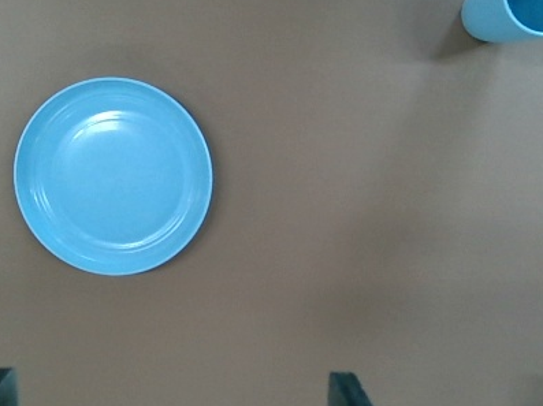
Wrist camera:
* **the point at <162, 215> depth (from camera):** 542mm.
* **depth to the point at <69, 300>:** 552mm.
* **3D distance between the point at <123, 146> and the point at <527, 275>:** 447mm.
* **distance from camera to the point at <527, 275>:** 594mm.
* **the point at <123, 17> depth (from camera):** 515mm.
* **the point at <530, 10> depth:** 526mm.
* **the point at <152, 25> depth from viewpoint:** 519mm.
